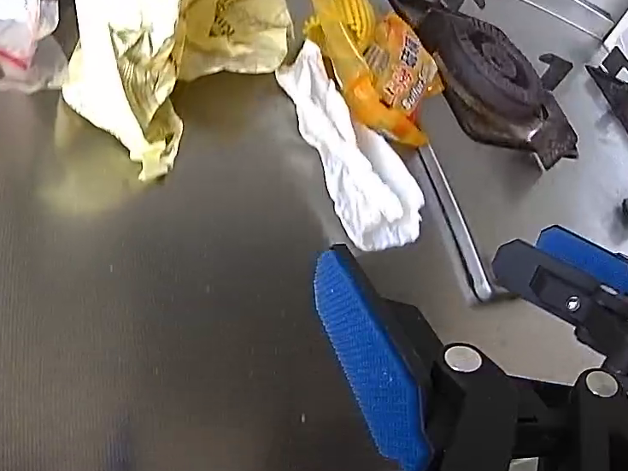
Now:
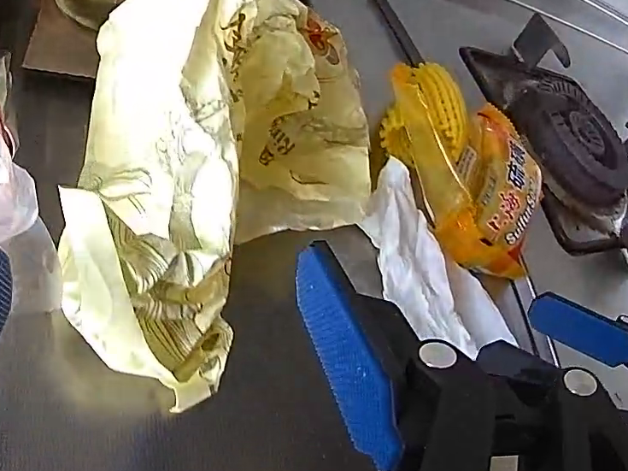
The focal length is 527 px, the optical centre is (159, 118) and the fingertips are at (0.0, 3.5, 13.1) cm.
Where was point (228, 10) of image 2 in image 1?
out of view
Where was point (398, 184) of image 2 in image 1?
[311, 56]
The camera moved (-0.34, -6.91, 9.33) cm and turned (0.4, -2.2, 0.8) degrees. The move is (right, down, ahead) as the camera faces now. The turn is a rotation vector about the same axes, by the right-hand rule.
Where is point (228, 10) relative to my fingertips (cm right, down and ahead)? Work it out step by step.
In image 1: out of view, so can't triangulate
Depth ≈ 15.8 cm
Right of the camera = (x - centre x) · depth / focal length = (228 - 159) · 15.8 / 527 = 2.1 cm
Down from the camera = (y - centre y) · depth / focal length = (10 - 118) · 15.8 / 527 = -3.2 cm
Offset = (right, down, depth) - fingertips = (2.1, -3.2, 15.8) - (0.0, 3.5, 13.1) = (2.1, -6.7, 2.7) cm
Between the fingers? no
